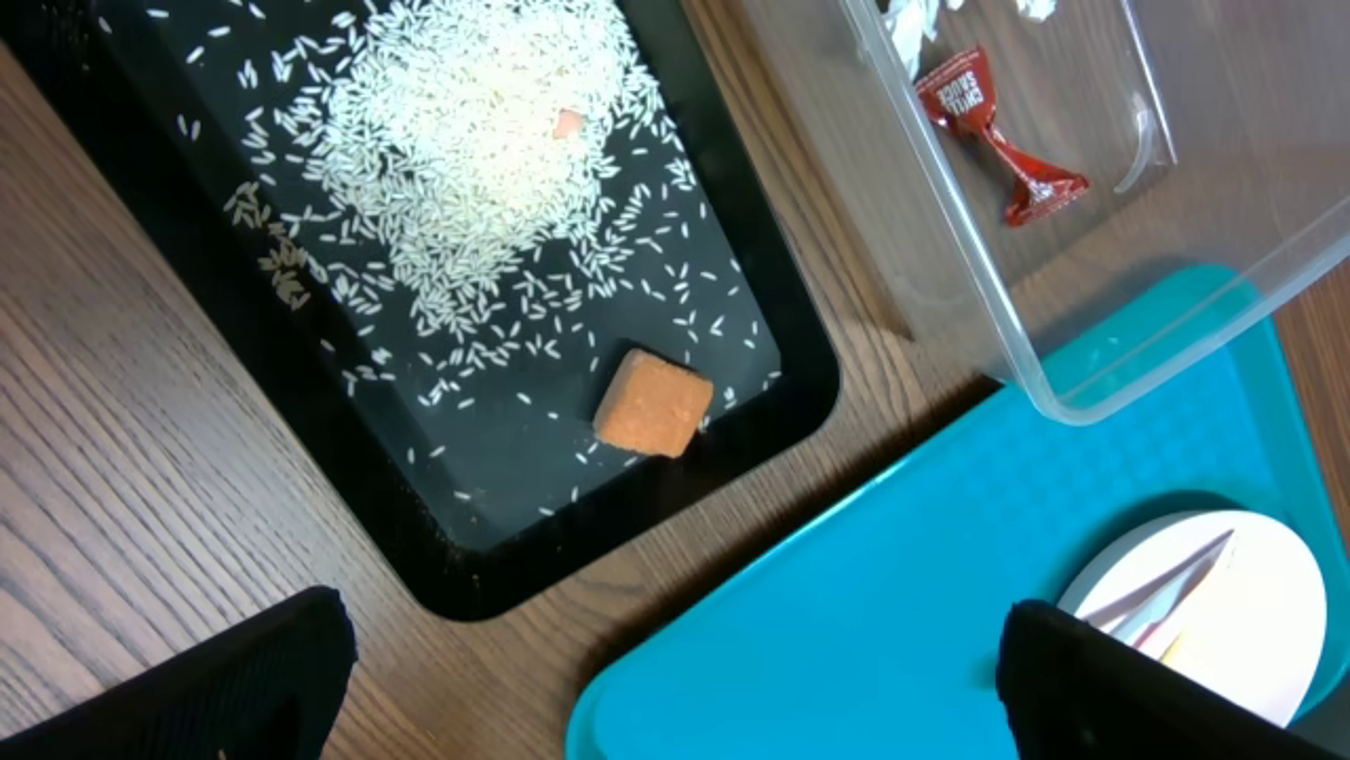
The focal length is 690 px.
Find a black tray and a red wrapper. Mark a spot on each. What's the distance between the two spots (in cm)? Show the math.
Black tray: pixel (486, 518), depth ≈ 29.3 cm
Red wrapper: pixel (958, 102), depth ≈ 28.0 cm
Difference across the image ≈ 26.3 cm
Depth difference = 29.3 - 28.0 = 1.3 cm
Total distance = √(difference across the image² + depth difference²) = √(26.3² + 1.3²) = 26.3 cm
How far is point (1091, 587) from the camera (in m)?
0.35
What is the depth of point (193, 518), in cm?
27.0
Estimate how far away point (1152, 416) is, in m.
0.36
